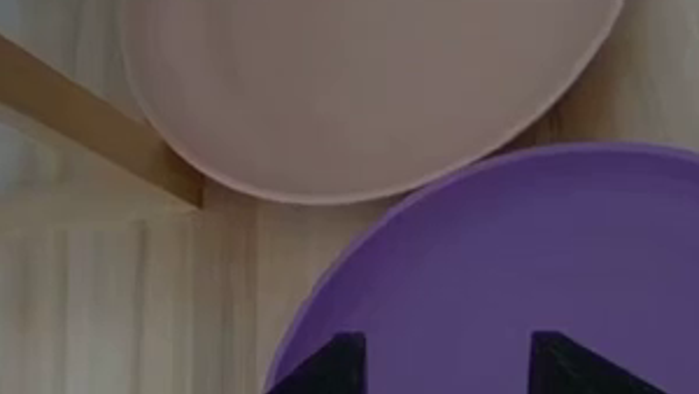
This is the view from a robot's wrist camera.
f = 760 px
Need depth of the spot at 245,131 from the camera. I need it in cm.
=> approximately 28.7 centimetres
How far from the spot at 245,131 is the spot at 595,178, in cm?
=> approximately 13.0 centimetres
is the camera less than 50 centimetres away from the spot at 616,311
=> yes
